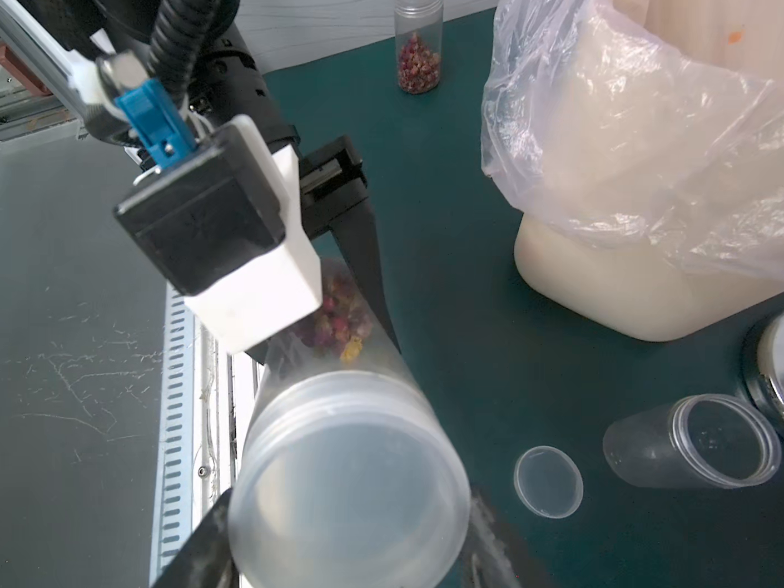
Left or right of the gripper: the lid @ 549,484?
The answer is right.
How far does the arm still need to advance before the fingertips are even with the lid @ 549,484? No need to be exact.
Something like 0.17 metres.
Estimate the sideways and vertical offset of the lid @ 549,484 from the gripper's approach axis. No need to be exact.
You'd move 0.18 metres right and 0.21 metres down.
